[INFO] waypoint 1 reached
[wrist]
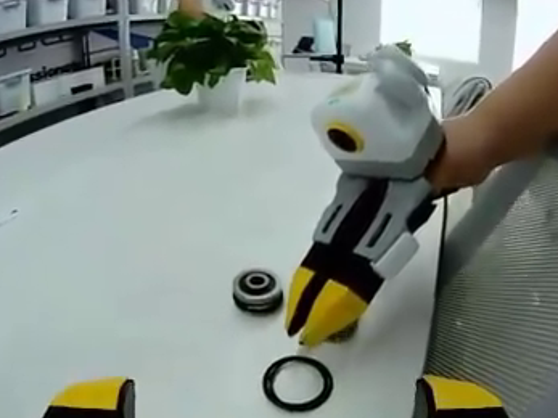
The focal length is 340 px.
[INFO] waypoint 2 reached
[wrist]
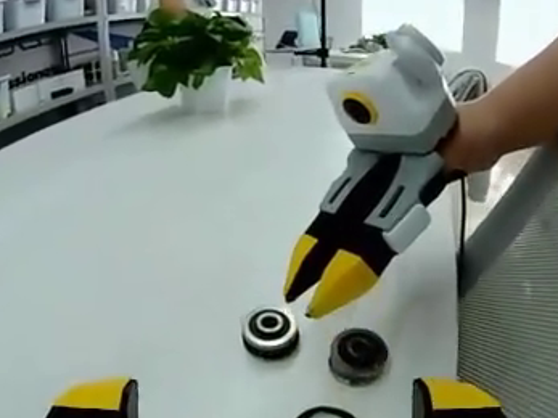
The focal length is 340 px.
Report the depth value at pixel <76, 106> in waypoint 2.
2423 millimeters
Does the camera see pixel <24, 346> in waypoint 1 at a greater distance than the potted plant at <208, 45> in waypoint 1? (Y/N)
N
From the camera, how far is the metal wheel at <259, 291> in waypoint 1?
273 millimeters
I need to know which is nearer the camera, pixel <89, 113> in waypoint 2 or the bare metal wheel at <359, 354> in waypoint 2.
the bare metal wheel at <359, 354> in waypoint 2
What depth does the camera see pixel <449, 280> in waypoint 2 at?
307 millimeters
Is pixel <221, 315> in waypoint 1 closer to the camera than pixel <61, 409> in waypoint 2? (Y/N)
N
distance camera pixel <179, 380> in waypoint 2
219 millimeters
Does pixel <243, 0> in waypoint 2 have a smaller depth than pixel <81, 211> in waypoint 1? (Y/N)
N
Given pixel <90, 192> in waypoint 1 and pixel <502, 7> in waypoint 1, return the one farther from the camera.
pixel <502, 7> in waypoint 1
